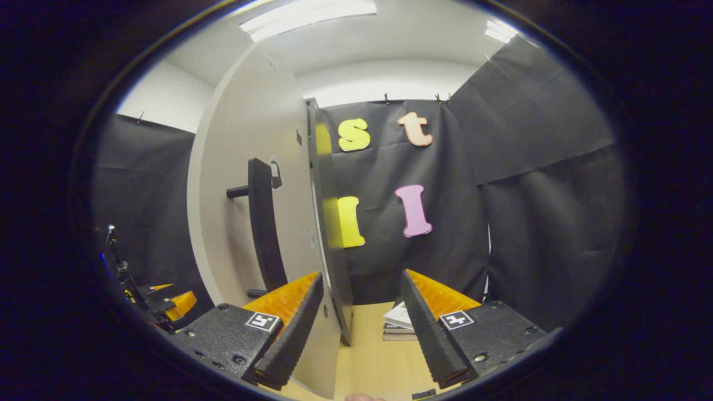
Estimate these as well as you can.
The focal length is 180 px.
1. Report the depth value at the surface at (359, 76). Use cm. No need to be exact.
96 centimeters
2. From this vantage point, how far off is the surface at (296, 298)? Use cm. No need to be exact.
10 centimeters
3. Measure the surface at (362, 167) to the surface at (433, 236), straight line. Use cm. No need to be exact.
56 centimeters
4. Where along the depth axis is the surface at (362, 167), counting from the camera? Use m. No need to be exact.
0.95 meters
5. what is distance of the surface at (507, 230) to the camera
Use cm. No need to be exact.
67 centimeters
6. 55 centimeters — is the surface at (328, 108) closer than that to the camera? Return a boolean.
False
